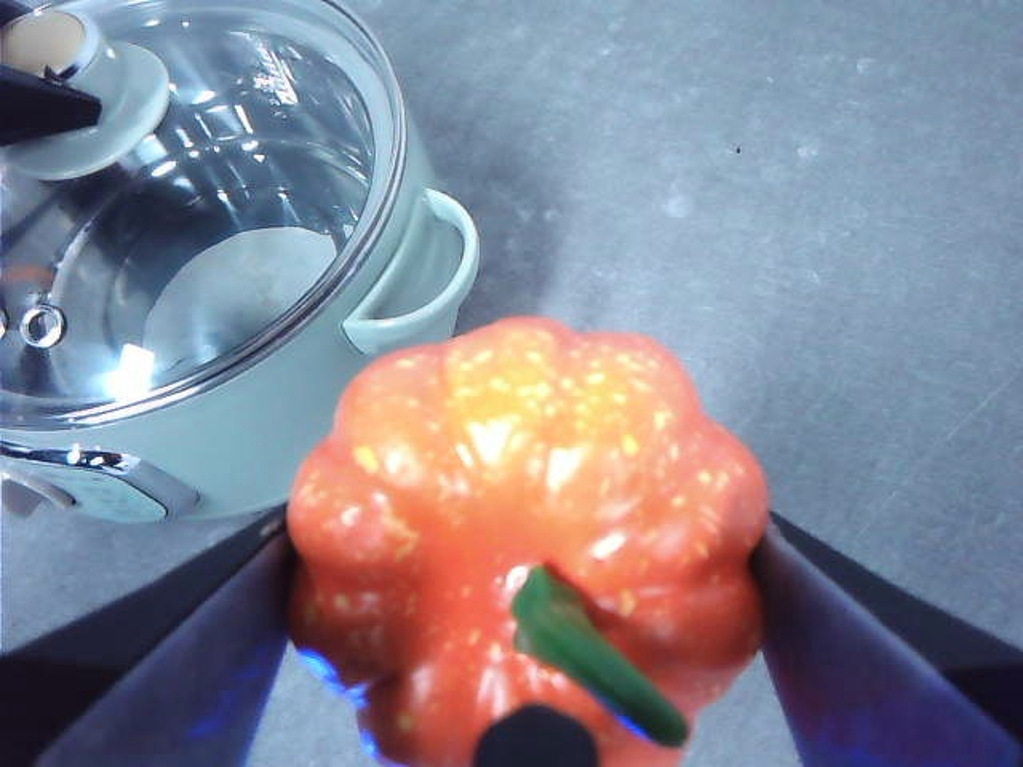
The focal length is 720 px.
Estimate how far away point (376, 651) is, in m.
0.080
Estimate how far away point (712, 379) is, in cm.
38.7
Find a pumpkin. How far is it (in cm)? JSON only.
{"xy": [526, 542], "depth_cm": 9.7}
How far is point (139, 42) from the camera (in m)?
0.364
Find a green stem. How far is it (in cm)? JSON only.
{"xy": [600, 654], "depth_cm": 8.4}
